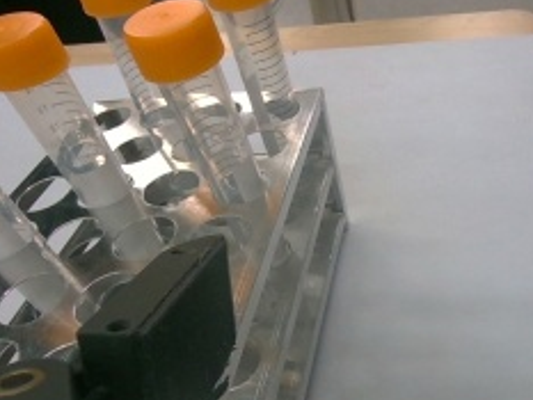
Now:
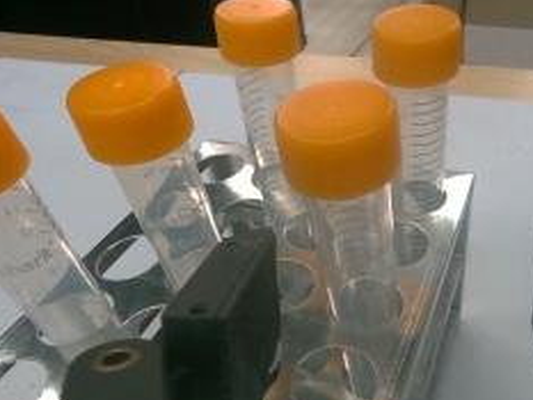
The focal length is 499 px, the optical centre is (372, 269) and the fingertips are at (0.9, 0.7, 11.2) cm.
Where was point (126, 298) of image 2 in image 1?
[47, 220]
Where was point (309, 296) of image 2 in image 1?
[195, 189]
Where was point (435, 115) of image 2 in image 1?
[262, 34]
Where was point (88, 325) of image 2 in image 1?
[17, 240]
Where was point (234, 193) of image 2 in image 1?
[126, 133]
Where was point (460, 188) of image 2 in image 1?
[310, 98]
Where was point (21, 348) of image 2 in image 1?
out of view
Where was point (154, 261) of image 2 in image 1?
[67, 190]
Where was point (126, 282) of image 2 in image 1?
[45, 210]
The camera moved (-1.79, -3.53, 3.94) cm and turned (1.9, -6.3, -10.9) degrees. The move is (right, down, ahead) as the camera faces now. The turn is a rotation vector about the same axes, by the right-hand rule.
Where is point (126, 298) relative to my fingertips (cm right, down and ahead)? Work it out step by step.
In image 1: (47, 220)
Lens distortion: small
Corrected for the turn = (47, 220) rotated by (-1.9, 6.3, 10.9) degrees = (133, 187)
Parallax in y = 187 - 298 = -111 px
Pixels from centre = 187 - 269 = -82 px
Depth = (focal length * move down - pixels from centre * move ahead) / parallax = (499 * (-3.53) - (-82) * 3.94) / (-111) = (-1761.47 - (-323.08)) / (-111) = -1438.39 / (-111) = 13.0 cm
Right of the camera = (x - centre x) * depth / focal length = (126 - 372) * 13.0 / 499 = -6.4 cm
Down from the camera = (y - centre y) * depth / focal length = (298 - 269) * 13.0 / 499 = 0.8 cm
From the fingertips = (right, down, depth) - fingertips = (-6.4, 0.8, 13.0) - (0.9, 0.7, 11.2) = (-7.3, 0.1, 1.8) cm
If I closed now, would that point be between the fingertips? no
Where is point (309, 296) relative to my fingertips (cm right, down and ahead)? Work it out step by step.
In image 1: (195, 189)
Lens distortion: small
Corrected for the turn = (195, 189) rotated by (-1.9, 6.3, 10.9) degrees = (271, 182)
Parallax in y = 182 - 296 = -114 px
Pixels from centre = 182 - 269 = -87 px
Depth = (focal length * move down - pixels from centre * move ahead) / parallax = (499 * (-3.53) - (-87) * 3.94) / (-114) = (-1761.47 - (-342.78)) / (-114) = -1418.69 / (-114) = 12.4 cm
Right of the camera = (x - centre x) * depth / focal length = (309 - 372) * 12.4 / 499 = -1.6 cm
Down from the camera = (y - centre y) * depth / focal length = (296 - 269) * 12.4 / 499 = 0.7 cm
From the fingertips = (right, down, depth) - fingertips = (-1.6, 0.7, 12.4) - (0.9, 0.7, 11.2) = (-2.5, 0.0, 1.2) cm
If I closed now, would that point be between the fingertips? maybe
